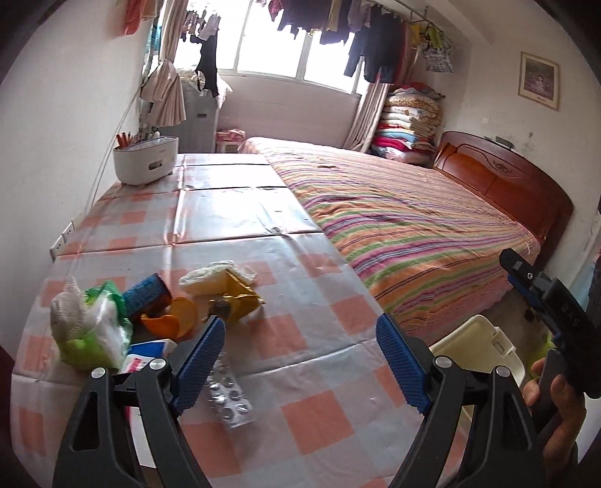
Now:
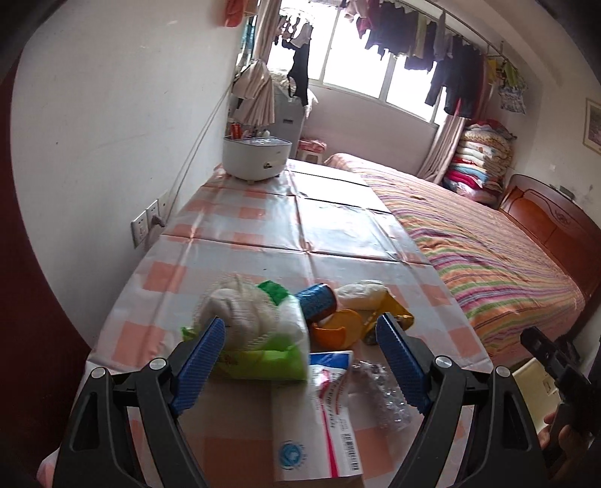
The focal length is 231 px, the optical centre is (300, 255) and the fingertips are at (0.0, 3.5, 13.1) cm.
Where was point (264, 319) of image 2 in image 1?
[82, 313]
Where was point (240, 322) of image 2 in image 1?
[62, 317]
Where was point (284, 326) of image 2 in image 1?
[88, 318]
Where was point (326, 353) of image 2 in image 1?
[149, 342]
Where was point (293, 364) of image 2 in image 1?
[95, 351]
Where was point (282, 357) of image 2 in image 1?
[83, 345]
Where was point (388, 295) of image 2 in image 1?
[229, 275]
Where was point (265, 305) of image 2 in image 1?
[84, 301]
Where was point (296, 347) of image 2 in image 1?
[91, 335]
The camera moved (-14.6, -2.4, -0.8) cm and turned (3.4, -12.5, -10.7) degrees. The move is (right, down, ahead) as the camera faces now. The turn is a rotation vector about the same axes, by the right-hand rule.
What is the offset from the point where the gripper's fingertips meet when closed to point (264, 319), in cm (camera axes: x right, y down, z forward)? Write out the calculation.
Match in image 1: (82, 313)
Lens distortion: too large to triangulate
Depth ≈ 17.2 cm
Right of the camera ≈ -2.8 cm
Down from the camera ≈ 5.0 cm
Offset = (right, down, depth) - fingertips = (-2.8, 5.0, 17.2) - (0.0, 3.5, 13.1) = (-2.8, 1.5, 4.1) cm
Would the fingertips close on that exact spot? no
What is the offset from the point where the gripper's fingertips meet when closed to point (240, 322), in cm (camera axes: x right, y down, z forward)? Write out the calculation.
Match in image 1: (62, 317)
Lens distortion: too large to triangulate
Depth ≈ 16.4 cm
Right of the camera ≈ -4.4 cm
Down from the camera ≈ 5.0 cm
Offset = (right, down, depth) - fingertips = (-4.4, 5.0, 16.4) - (0.0, 3.5, 13.1) = (-4.4, 1.5, 3.3) cm
Would the fingertips close on that exact spot? no
